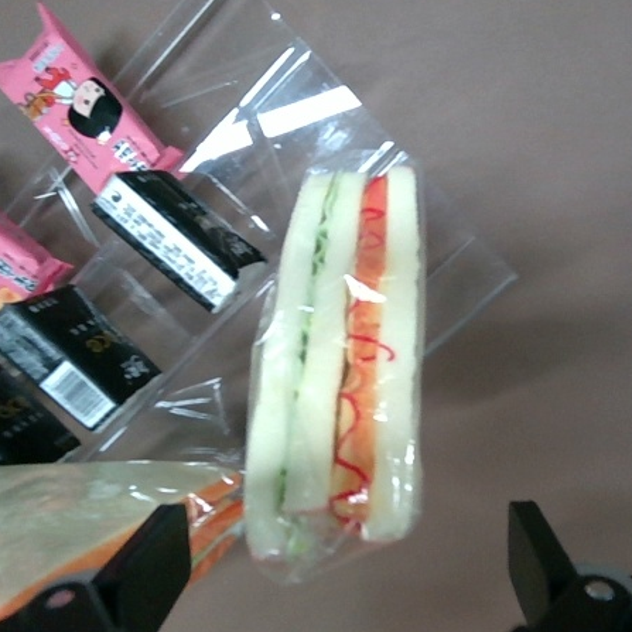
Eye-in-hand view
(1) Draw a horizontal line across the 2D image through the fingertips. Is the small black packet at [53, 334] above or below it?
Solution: above
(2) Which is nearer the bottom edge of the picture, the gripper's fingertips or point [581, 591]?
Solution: point [581, 591]
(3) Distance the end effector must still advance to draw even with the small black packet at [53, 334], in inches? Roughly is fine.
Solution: 5 inches
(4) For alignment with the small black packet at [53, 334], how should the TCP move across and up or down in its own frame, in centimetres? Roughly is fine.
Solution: 16 centimetres to the left; 3 centimetres up
